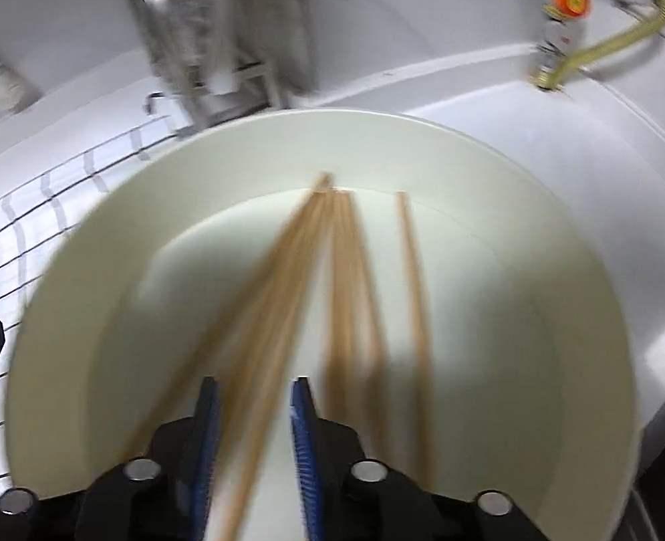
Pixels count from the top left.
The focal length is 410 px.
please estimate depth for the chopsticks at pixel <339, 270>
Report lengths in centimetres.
22.9 cm.
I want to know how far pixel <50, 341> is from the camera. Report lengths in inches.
6.7 in.
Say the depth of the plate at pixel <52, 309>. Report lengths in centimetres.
17.4 cm.
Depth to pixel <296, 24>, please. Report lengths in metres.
0.270 m.
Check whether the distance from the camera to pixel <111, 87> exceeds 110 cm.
No.
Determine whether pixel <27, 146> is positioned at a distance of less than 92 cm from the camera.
Yes.
